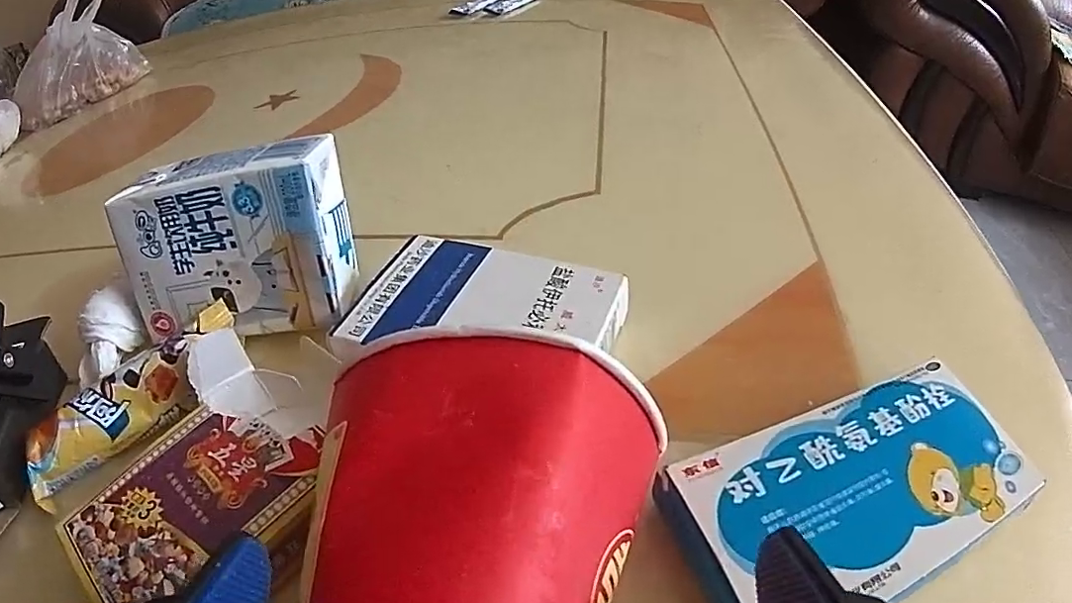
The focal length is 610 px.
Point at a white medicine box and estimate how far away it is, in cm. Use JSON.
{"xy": [488, 294], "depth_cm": 20.2}
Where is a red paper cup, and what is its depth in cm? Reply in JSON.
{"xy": [477, 538], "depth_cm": 10.7}
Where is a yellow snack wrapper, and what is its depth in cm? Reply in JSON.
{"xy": [107, 423], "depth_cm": 17.7}
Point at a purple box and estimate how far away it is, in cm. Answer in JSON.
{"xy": [185, 506], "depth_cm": 15.0}
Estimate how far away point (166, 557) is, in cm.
13.9
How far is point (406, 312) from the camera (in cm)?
19.9
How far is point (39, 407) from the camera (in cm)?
19.2
